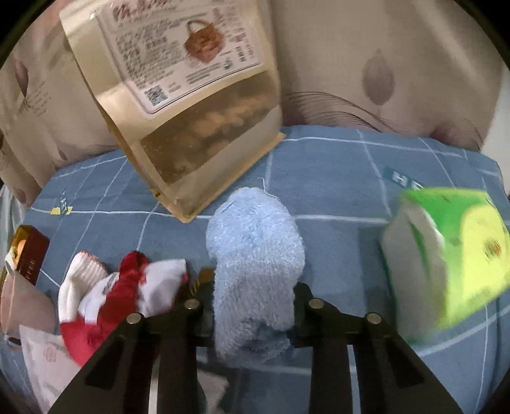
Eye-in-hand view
> Which lies at the greater depth: the fluffy blue sock or the blue checked cloth?
The blue checked cloth.
> Please work out how wide the fluffy blue sock is. I need it in millimetres. No need to be exact. Spell it out.
Forty-four millimetres.
> So how far away from us is the brown snack pouch in this picture (millimetres)? No need to be exact. Spell it out.
One hundred twenty-one millimetres.
